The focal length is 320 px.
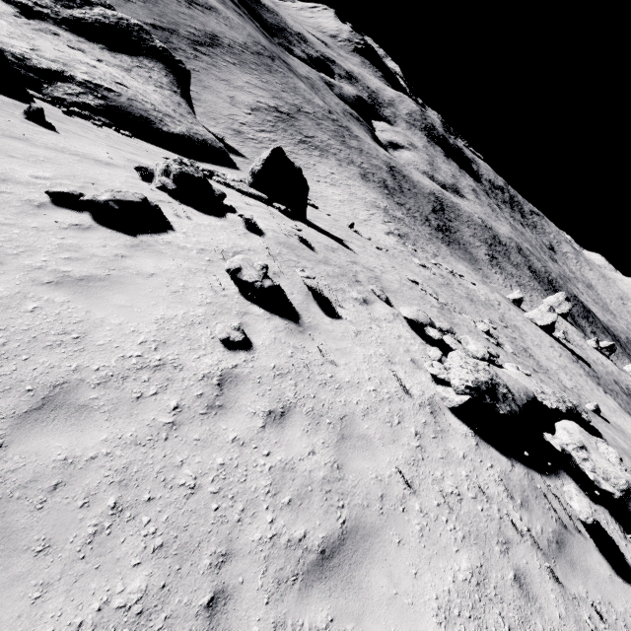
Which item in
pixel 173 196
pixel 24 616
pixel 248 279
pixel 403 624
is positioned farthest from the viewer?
pixel 173 196

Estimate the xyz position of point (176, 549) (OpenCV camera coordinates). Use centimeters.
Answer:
(-154, 260, 351)

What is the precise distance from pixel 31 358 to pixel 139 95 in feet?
85.0

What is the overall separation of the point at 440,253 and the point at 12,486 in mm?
47989

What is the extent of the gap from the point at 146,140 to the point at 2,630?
77.7ft

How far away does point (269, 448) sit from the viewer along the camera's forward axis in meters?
4.70

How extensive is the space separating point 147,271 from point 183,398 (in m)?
3.22

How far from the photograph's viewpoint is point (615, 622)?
4.62m

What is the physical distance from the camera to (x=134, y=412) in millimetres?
4273

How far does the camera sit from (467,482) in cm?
546

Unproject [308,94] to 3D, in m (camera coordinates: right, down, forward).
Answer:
(-1.73, -51.70, 73.69)

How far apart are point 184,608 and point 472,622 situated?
3.54 meters

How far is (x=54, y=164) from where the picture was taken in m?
8.45

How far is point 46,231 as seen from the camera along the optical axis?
6359 millimetres

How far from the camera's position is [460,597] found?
4168 millimetres

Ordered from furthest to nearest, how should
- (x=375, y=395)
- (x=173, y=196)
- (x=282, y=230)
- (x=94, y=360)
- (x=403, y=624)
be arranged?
(x=282, y=230) → (x=173, y=196) → (x=375, y=395) → (x=94, y=360) → (x=403, y=624)

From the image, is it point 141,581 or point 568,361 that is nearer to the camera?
point 141,581

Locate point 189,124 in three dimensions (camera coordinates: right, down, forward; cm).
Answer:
(-1010, -1533, 2536)

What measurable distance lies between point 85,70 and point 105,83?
1642mm

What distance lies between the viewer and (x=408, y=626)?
3.79 meters

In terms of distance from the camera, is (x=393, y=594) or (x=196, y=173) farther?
(x=196, y=173)

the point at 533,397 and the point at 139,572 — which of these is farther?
the point at 533,397

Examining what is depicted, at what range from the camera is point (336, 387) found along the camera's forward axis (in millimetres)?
5922
